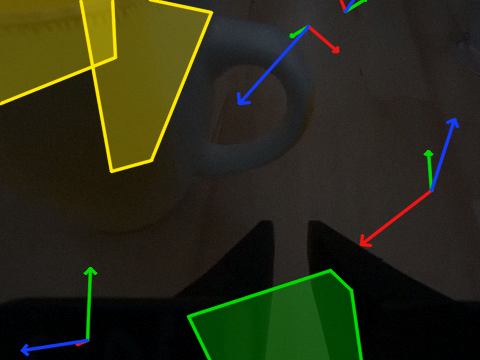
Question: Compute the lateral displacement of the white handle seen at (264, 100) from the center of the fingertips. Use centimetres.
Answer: Left by 1.2cm

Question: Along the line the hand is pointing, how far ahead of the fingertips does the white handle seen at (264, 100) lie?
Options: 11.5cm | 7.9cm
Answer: 11.5cm

